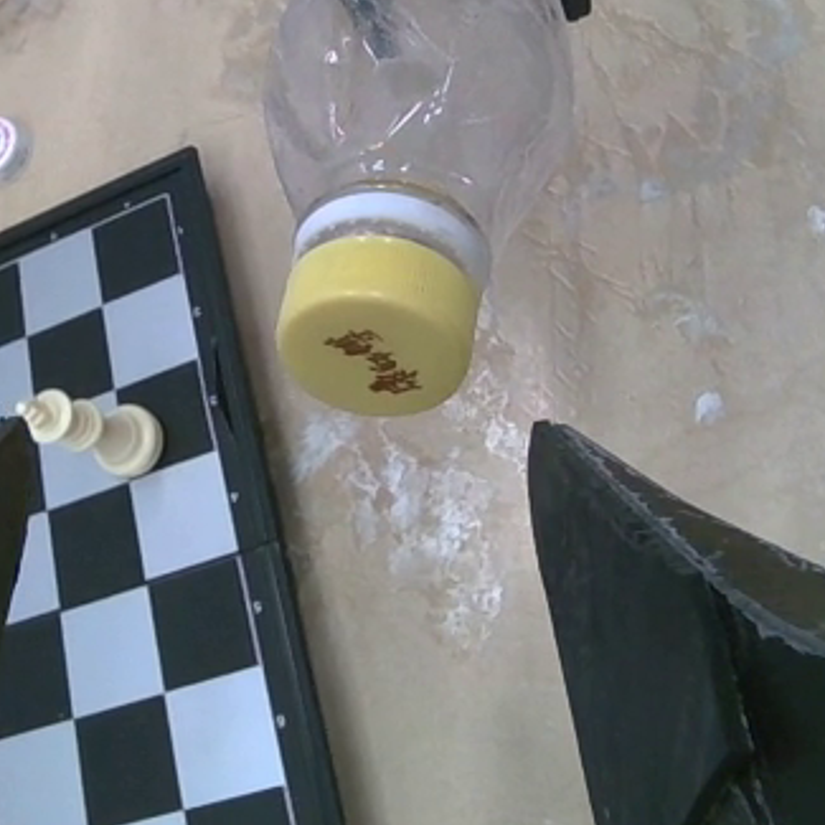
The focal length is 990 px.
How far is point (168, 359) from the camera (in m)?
0.363
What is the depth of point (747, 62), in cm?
34.0
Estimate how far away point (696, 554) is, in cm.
9.3
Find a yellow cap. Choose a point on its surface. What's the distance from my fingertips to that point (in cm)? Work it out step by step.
Where the fingertips would meet: at (276, 451), depth ≈ 14.8 cm
Yellow cap: at (379, 310), depth ≈ 13.9 cm
Ahead = object depth - fingertip depth = 13.9 - 14.8 = -0.9 cm
Right of the fingertips ≈ 1.5 cm
Down from the fingertips ≈ -2.1 cm
Distance = √(ahead² + right² + down²) = √((-0.9)² + 1.5² + (-2.1)²) = 2.7 cm
